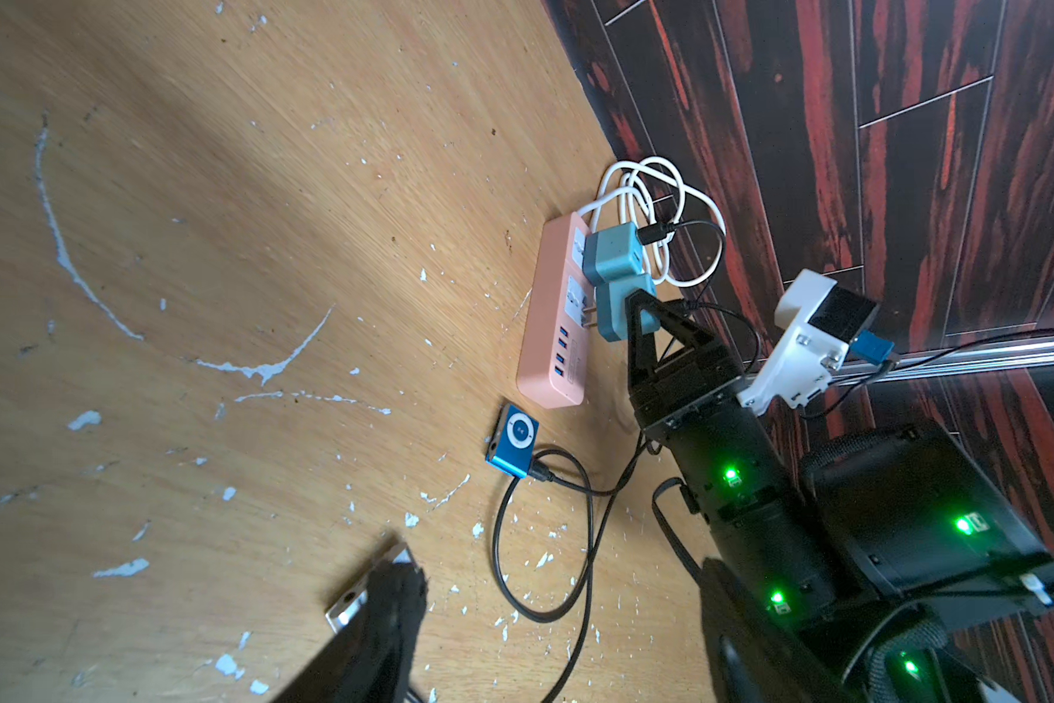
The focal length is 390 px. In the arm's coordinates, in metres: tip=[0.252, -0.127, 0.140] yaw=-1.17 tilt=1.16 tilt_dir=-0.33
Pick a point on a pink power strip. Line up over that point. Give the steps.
Pink power strip: pixel (548, 329)
Where the gripper would land: (287, 538)
Gap right in the image ≈ 0.150 m
Gap up in the image ≈ 0.126 m
Image right, in the arm's axes = (cos(yaw), sin(yaw)) = (cos(-1.17), sin(-1.17)) = (0.390, -0.921)
Image up, in the arm's axes = (-sin(yaw), cos(yaw)) = (0.921, 0.390)
Move = gap right · image right + gap up · image up = 0.150 · (0.390, -0.921) + 0.126 · (0.921, 0.390) = (0.175, -0.089) m
New position = tip + move = (0.252, -0.127) + (0.175, -0.089) = (0.427, -0.216) m
Length of the move = √(0.175² + (-0.089)²) = 0.196 m
Already lined up (within 0.02 m)? 0.196 ≥ 0.02, so no
